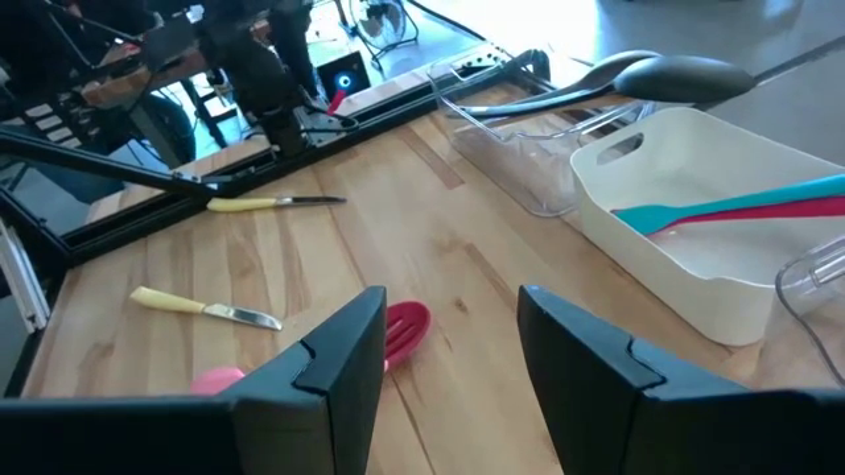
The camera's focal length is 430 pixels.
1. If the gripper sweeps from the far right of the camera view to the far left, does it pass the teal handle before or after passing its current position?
Before
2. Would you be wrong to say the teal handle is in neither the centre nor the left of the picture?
No
